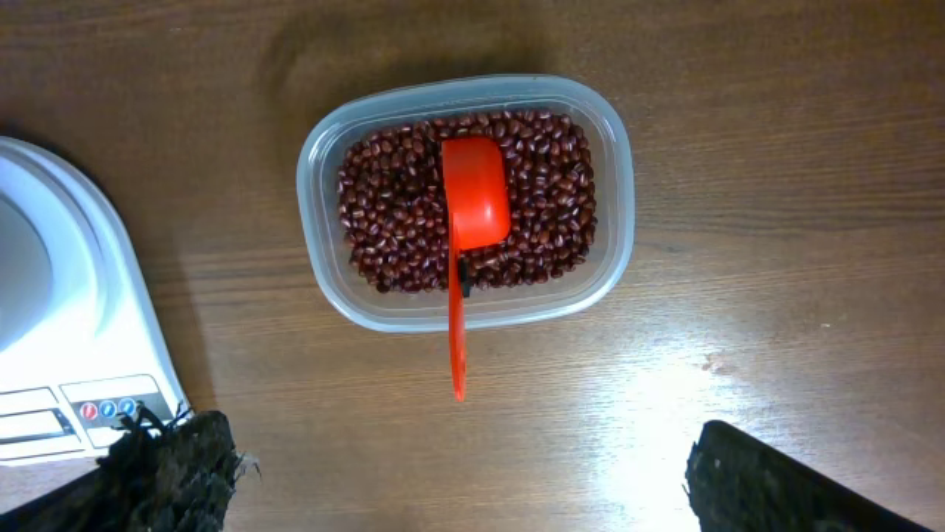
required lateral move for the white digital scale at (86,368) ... left
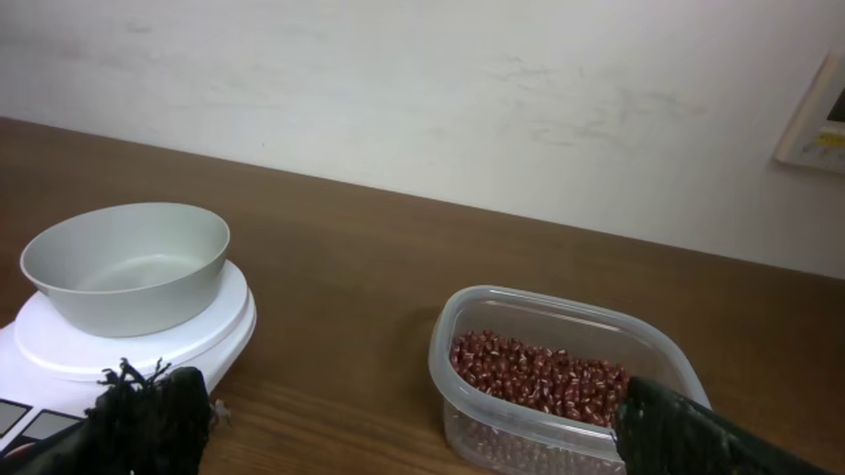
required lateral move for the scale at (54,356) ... left
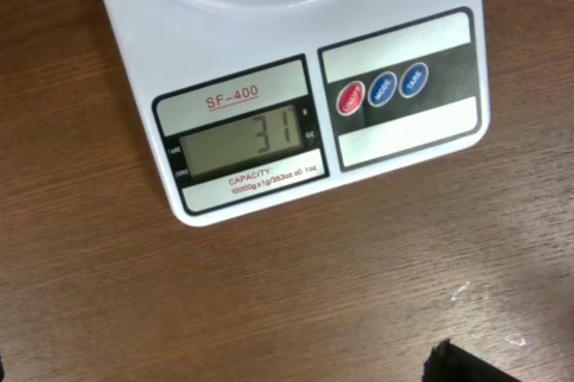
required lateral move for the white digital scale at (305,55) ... right
